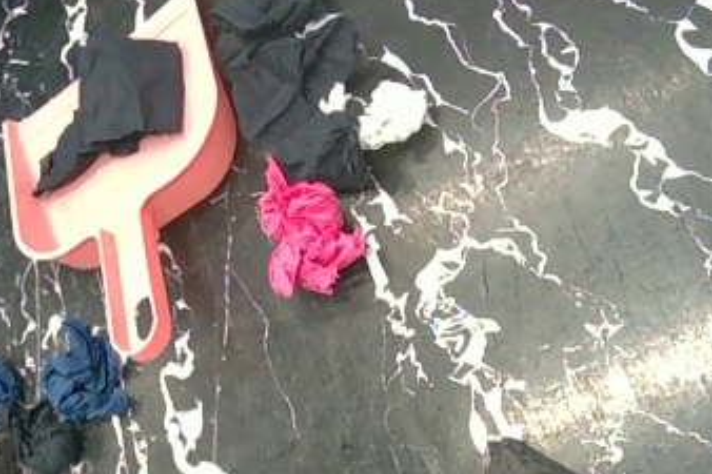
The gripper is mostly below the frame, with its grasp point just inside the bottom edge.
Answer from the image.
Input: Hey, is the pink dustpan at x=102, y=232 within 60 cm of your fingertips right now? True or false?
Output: true
